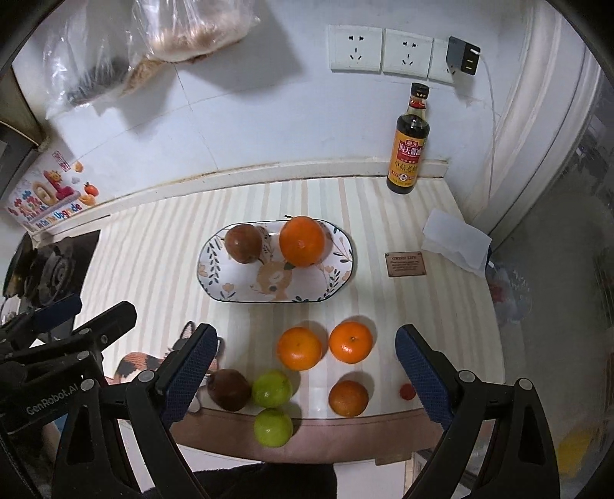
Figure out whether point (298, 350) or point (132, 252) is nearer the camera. Point (298, 350).
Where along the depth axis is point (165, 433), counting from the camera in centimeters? 4.4 cm.
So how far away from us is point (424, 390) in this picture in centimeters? 7.6 cm.
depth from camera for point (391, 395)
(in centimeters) 30.2 cm.
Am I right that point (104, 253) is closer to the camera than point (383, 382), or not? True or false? False.
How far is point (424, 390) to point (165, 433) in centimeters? 9.2 cm.
